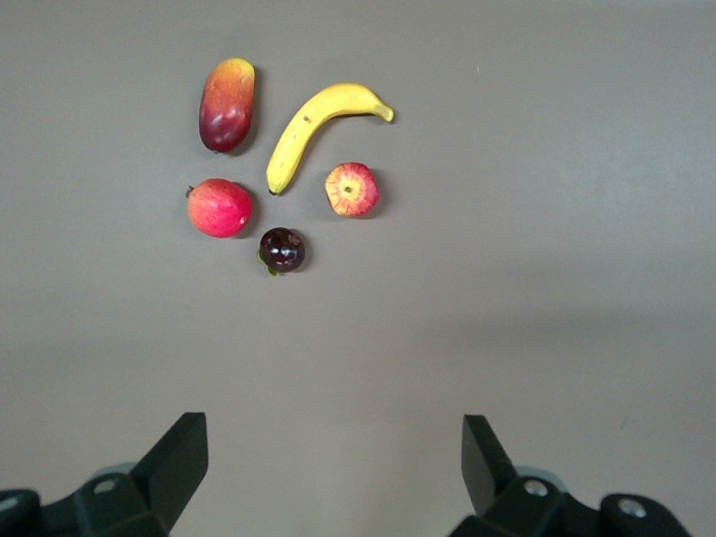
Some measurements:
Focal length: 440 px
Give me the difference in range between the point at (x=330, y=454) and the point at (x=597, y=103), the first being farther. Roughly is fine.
3 in
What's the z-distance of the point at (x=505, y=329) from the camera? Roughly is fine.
24 in
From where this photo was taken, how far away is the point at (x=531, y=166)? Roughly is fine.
23 in
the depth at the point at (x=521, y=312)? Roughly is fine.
24 in
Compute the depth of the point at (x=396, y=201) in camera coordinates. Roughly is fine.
23 in
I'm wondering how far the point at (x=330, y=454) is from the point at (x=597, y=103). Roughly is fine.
24 in
